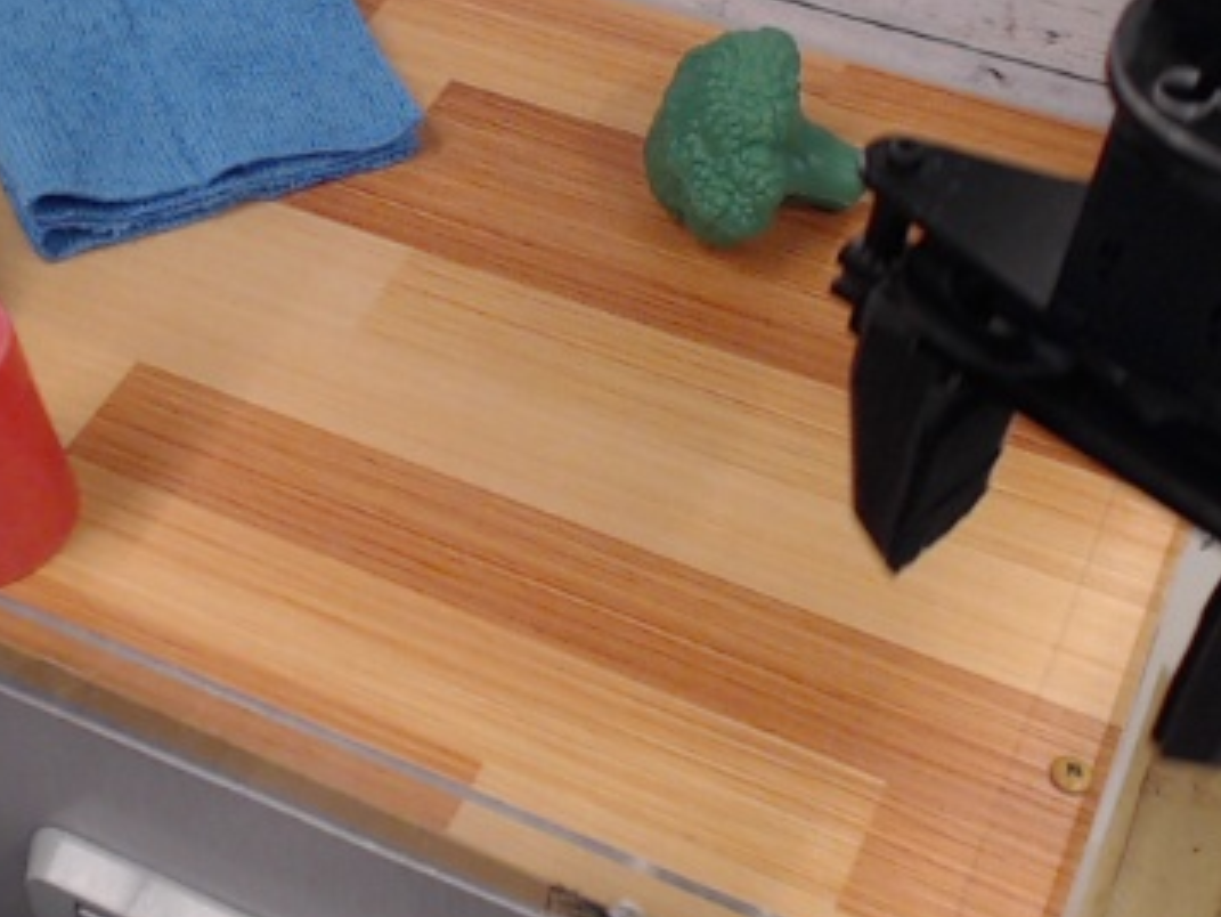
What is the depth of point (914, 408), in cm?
30.9
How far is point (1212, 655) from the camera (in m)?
0.289
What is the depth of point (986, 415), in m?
0.329
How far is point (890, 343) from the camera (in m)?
0.306
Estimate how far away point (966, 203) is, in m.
0.299
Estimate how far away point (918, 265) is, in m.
0.307
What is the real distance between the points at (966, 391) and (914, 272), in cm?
2.1
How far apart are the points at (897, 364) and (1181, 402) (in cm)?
4.5
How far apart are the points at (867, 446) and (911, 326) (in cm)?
2.7
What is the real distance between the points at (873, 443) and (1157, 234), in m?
0.069
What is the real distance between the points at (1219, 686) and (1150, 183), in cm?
7.8
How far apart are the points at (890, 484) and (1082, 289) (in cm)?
5.7
